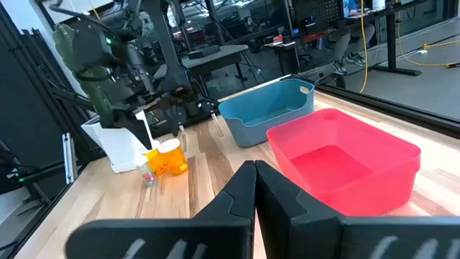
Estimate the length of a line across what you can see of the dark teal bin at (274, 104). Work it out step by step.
Real size ≈ 18.6 cm
Edge pixels: (229, 127), (313, 95)
Size in the image = √((313 - 229)² + (127 - 95)²) = 90 px
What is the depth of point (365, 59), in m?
3.205
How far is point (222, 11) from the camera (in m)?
3.393
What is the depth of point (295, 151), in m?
0.418
